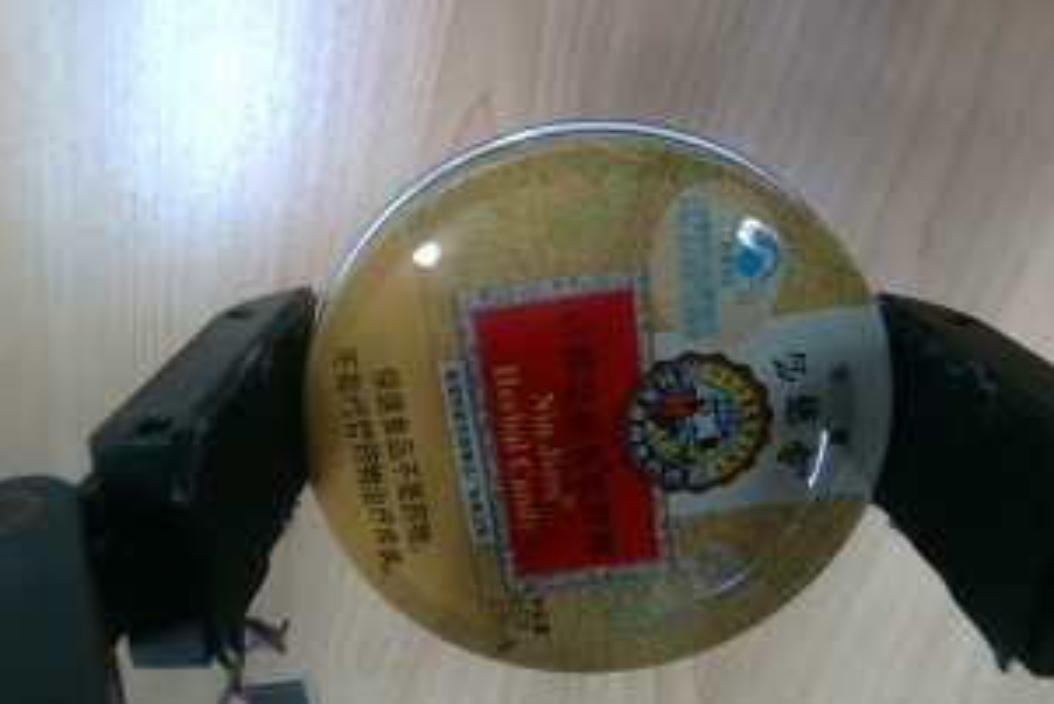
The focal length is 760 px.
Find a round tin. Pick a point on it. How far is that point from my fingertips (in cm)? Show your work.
Where the fingertips would meet: at (570, 348), depth ≈ 11.2 cm
Round tin: at (600, 376), depth ≈ 8.3 cm
Forward = object depth - fingertip depth = 8.3 - 11.2 = -2.9 cm
Right of the fingertips ≈ 0.1 cm
Down from the fingertips ≈ 0.1 cm
Distance = √(forward² + right² + down²) = √((-2.9)² + 0.1² + 0.1²) = 2.9 cm
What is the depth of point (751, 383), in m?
0.08
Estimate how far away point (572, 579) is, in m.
0.09
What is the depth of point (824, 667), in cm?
27.4
